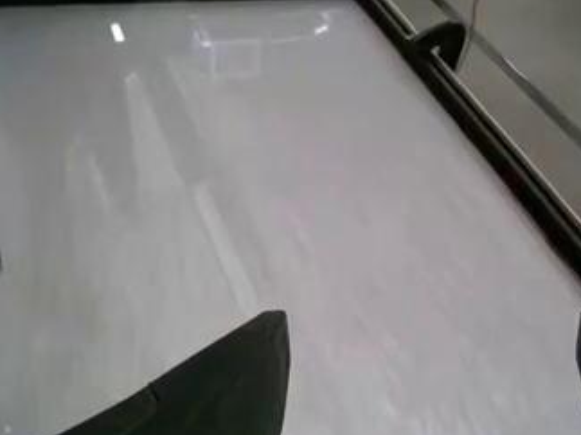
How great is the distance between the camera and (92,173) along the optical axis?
464 mm

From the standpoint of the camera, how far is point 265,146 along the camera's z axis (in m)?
0.506

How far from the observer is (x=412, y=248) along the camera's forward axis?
0.436 metres

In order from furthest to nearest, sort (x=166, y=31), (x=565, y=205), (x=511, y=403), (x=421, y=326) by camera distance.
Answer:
(x=166, y=31) > (x=565, y=205) > (x=421, y=326) > (x=511, y=403)

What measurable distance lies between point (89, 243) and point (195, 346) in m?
0.110

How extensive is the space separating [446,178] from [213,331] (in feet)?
0.804

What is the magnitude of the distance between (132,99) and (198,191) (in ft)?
0.416

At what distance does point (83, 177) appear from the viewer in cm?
46.0

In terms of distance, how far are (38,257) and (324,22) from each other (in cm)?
41.5

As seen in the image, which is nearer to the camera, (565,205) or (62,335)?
(62,335)

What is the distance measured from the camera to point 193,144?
499 millimetres

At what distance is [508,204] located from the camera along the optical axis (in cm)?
48.1

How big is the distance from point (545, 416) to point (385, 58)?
41.4 cm

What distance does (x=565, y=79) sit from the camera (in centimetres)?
237.7

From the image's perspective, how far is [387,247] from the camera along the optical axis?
1.427 feet

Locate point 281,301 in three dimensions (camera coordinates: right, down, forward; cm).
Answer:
(-0.5, 5.6, 39.3)

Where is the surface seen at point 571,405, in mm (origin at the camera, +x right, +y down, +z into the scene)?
(181, 122, 350)

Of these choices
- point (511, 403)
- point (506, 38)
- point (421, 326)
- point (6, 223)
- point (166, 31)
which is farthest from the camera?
point (506, 38)

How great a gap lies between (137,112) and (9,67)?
0.122m

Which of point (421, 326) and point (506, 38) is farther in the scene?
point (506, 38)

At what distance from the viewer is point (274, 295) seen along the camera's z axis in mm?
396

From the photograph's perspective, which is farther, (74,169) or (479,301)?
(74,169)

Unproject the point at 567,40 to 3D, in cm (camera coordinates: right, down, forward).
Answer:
(131.0, -84.4, 263.1)
